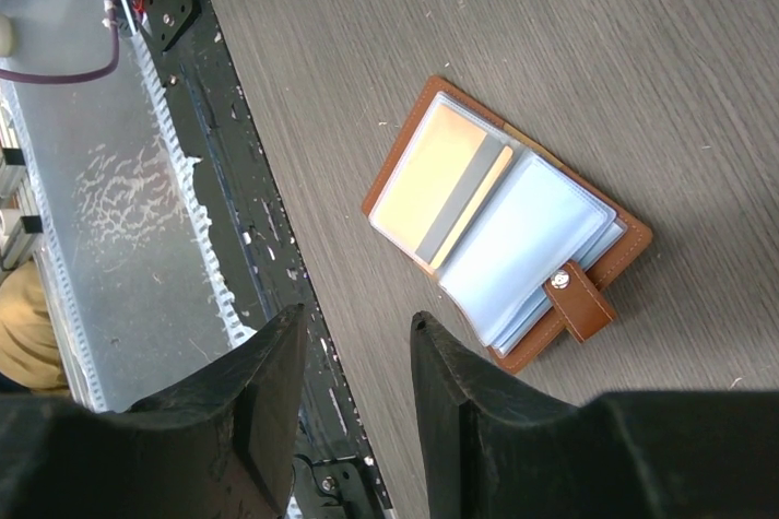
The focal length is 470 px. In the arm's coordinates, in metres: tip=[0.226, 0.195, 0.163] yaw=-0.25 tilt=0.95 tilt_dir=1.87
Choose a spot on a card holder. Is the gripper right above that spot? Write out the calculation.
Card holder: at (504, 220)
Spot straight below the gripper: (505, 274)
Gap right in the image: about -0.003 m
Gap up in the image: about 0.029 m
Image right, in the arm's axes = (cos(yaw), sin(yaw)) = (cos(-0.25), sin(-0.25)) = (0.969, -0.247)
Image up, in the arm's axes = (-sin(yaw), cos(yaw)) = (0.247, 0.969)
Move = gap right * image right + gap up * image up = -0.003 * (0.969, -0.247) + 0.029 * (0.247, 0.969) = (0.004, 0.029) m
Goal = tip + move = (0.226, 0.195) + (0.004, 0.029) = (0.230, 0.224) m
Length of the move = sqrt(0.004^2 + 0.029^2) = 0.029 m
Lined up (within 0.02 m)? 0.029 >= 0.02, so no
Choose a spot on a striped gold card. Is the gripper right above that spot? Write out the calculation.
Striped gold card: at (438, 192)
Spot straight below the gripper: (505, 274)
Gap right in the image: about -0.046 m
Gap up in the image: about 0.045 m
Image right, in the arm's axes = (cos(yaw), sin(yaw)) = (cos(-0.25), sin(-0.25)) = (0.969, -0.247)
Image up, in the arm's axes = (-sin(yaw), cos(yaw)) = (0.247, 0.969)
Move = gap right * image right + gap up * image up = -0.046 * (0.969, -0.247) + 0.045 * (0.247, 0.969) = (-0.033, 0.055) m
Goal = tip + move = (0.226, 0.195) + (-0.033, 0.055) = (0.193, 0.250) m
Length of the move = sqrt((-0.033)^2 + 0.055^2) = 0.064 m
Lined up (within 0.02 m)? 0.064 >= 0.02, so no
